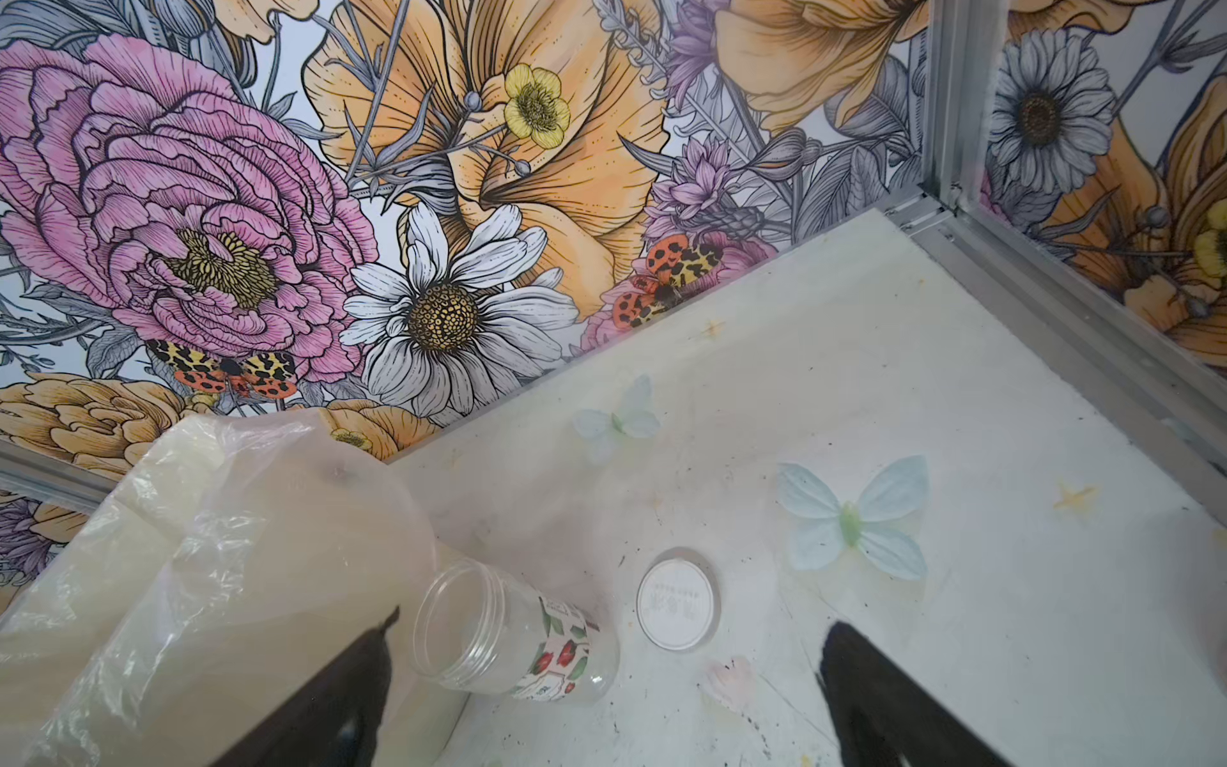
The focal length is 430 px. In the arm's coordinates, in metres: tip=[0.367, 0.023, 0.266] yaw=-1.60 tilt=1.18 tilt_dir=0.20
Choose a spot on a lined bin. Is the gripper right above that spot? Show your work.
Lined bin: at (220, 545)
Where the gripper would land: (798, 720)
Error right in the image ≈ -0.219 m
Error up in the image ≈ 0.057 m
Image right, in the arm's axes = (cos(yaw), sin(yaw)) = (cos(-1.60), sin(-1.60)) = (-0.029, -1.000)
Image up, in the arm's axes = (-sin(yaw), cos(yaw)) = (1.000, -0.029)
Move = error right × image right + error up × image up = -0.219 × (-0.029, -1.000) + 0.057 × (1.000, -0.029) = (0.063, 0.217) m
Target = tip + move = (0.367, 0.023) + (0.063, 0.217) = (0.430, 0.240) m
Length of the move = √(0.063² + 0.217²) = 0.226 m
Lined up (within 0.02 m)? 0.226 ≥ 0.02, so no
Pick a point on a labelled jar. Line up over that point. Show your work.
Labelled jar: at (512, 638)
Where the gripper would land: (798, 720)
Error right in the image ≈ -0.127 m
Error up in the image ≈ 0.031 m
Image right, in the arm's axes = (cos(yaw), sin(yaw)) = (cos(-1.60), sin(-1.60)) = (-0.029, -1.000)
Image up, in the arm's axes = (-sin(yaw), cos(yaw)) = (1.000, -0.029)
Move = error right × image right + error up × image up = -0.127 × (-0.029, -1.000) + 0.031 × (1.000, -0.029) = (0.035, 0.126) m
Target = tip + move = (0.367, 0.023) + (0.035, 0.126) = (0.402, 0.149) m
Length of the move = √(0.035² + 0.126²) = 0.131 m
Lined up before moving (within 0.02 m)? 0.131 ≥ 0.02, so no
